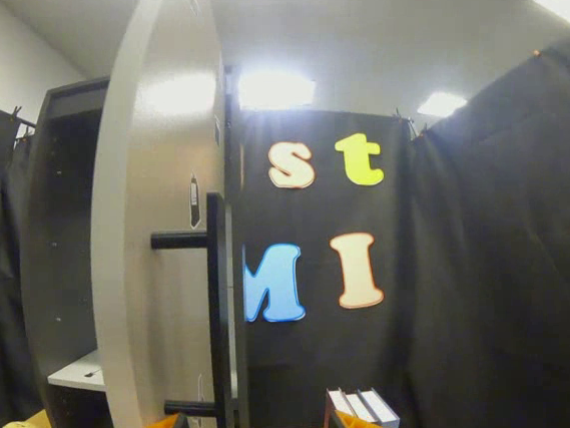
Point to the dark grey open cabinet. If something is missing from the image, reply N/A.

<64, 256>

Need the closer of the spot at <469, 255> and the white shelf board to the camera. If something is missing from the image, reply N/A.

The white shelf board.

